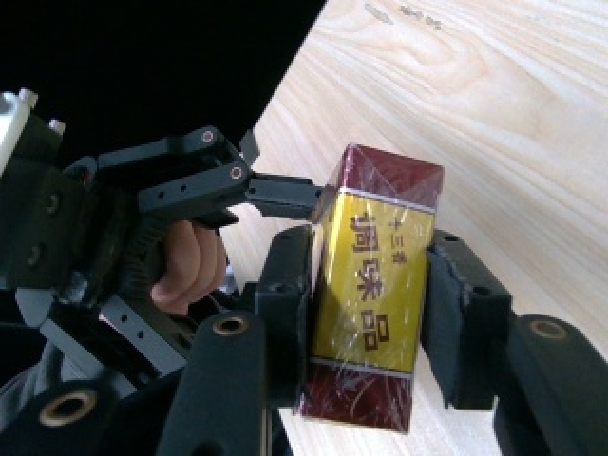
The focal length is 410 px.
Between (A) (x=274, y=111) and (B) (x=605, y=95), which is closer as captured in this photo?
(B) (x=605, y=95)

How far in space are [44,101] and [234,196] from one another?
902 millimetres

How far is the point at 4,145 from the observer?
0.404ft

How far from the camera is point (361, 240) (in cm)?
9.0

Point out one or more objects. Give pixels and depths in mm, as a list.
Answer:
- box (367,284): 88 mm

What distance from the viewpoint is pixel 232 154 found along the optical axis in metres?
0.179

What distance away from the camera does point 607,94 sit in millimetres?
169

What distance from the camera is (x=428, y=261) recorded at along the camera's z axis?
0.090m

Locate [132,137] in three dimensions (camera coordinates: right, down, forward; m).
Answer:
(-0.402, -0.212, 0.983)

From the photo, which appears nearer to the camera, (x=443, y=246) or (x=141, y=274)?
(x=443, y=246)

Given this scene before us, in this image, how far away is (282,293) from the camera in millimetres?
76

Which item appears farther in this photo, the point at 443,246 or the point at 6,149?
the point at 6,149

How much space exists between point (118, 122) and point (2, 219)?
90.3 cm

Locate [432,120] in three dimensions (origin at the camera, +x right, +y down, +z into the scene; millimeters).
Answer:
(77, -64, 244)

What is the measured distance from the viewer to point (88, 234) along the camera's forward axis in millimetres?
171

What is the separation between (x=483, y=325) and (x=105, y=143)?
41.38 inches

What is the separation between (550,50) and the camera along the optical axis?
0.194m

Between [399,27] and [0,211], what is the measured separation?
26.1cm
